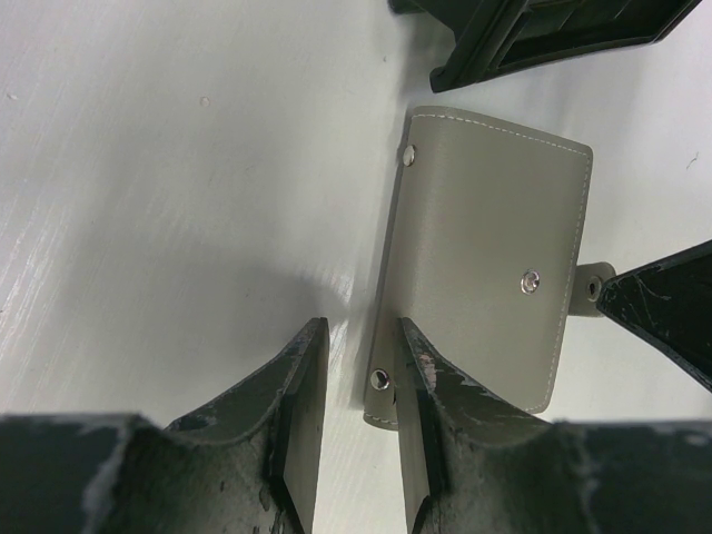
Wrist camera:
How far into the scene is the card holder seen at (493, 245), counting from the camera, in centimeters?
about 16.0 centimeters
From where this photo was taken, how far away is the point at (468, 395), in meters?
about 0.086 meters
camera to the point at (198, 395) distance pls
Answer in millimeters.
about 132 millimeters
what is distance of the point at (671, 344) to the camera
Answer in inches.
about 5.5 inches
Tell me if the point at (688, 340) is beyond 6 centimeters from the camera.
yes
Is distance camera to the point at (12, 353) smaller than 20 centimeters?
yes
